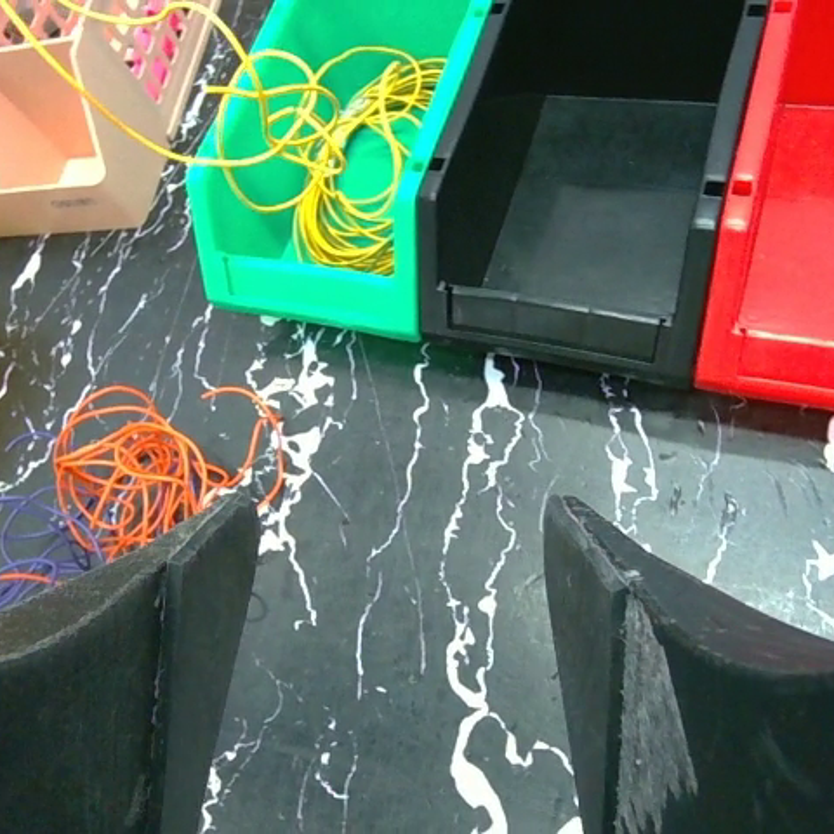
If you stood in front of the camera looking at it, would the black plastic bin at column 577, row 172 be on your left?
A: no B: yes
B
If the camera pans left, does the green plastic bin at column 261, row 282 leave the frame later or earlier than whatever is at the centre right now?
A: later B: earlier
A
